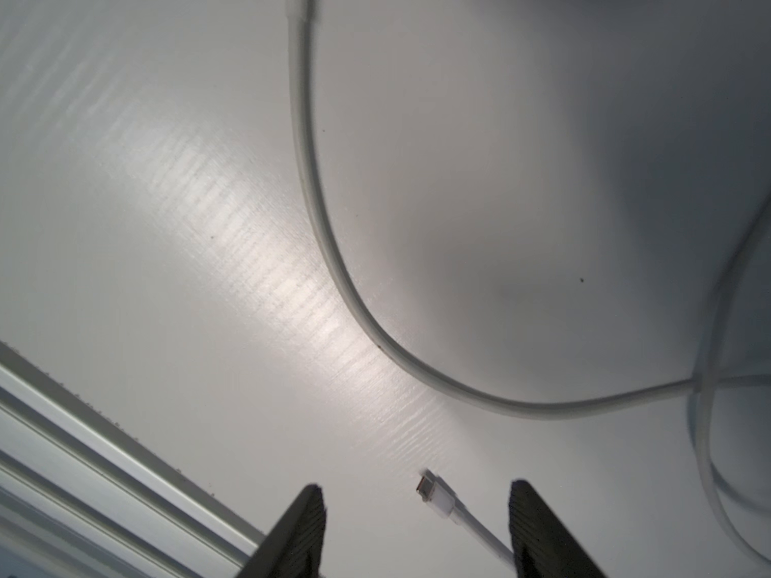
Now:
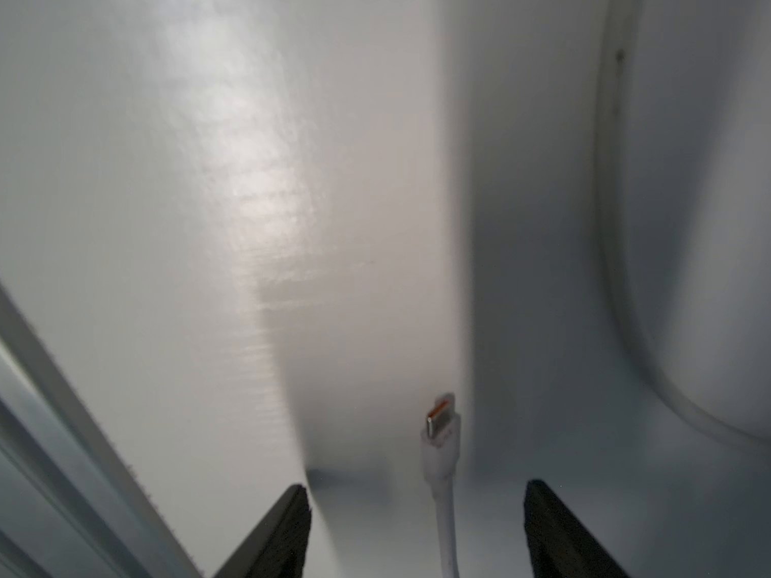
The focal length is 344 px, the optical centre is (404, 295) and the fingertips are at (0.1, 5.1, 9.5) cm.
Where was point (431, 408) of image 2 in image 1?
[418, 483]
